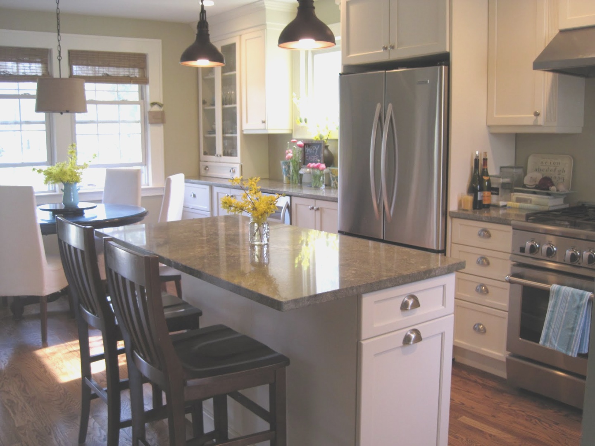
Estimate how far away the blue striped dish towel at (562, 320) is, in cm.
281.2
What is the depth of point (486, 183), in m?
3.543
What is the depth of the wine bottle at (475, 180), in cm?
351.8
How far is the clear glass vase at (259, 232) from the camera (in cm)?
251.6
